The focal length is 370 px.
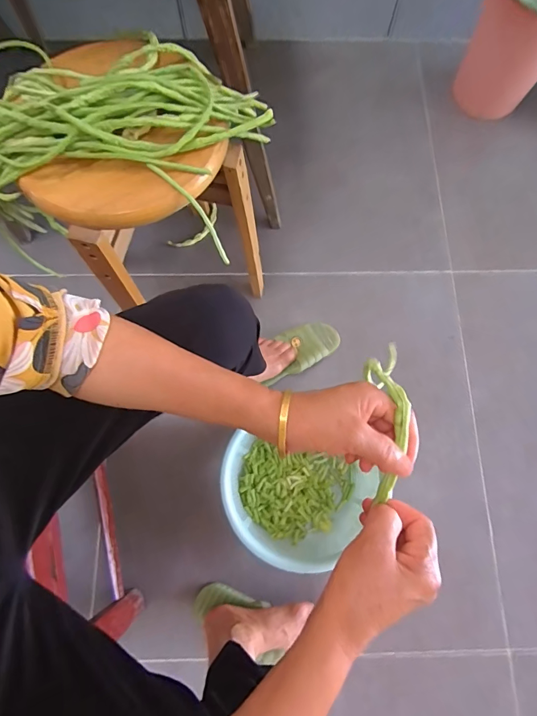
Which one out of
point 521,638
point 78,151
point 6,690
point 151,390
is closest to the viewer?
point 151,390

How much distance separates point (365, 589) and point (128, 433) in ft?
0.969

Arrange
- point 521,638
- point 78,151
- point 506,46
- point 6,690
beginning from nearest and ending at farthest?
point 6,690 → point 78,151 → point 521,638 → point 506,46

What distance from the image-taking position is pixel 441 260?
94.5cm

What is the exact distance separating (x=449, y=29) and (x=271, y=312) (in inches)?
44.12

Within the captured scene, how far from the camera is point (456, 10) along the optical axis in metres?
1.134

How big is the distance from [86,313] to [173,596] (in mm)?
656

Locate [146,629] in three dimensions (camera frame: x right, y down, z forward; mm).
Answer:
(-232, 516, 699)

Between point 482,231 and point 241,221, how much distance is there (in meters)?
0.730

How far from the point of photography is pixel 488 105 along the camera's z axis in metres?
1.081

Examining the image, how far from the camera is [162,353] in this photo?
0.314 meters

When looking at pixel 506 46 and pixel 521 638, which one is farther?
pixel 506 46

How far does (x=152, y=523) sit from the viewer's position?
0.775 m

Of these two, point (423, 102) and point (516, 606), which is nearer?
point (516, 606)

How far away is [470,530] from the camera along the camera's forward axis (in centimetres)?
76.9

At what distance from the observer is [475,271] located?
0.917 m

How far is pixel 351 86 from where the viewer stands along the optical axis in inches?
42.16

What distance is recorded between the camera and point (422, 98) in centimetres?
108.3

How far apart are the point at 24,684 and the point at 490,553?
2.574ft

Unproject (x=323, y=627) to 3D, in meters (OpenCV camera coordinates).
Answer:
(0.040, 0.194, 0.263)

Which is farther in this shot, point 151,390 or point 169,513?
point 169,513

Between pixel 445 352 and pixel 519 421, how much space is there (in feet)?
0.754

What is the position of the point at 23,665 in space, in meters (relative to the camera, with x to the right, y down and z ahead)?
(-0.237, 0.298, 0.357)
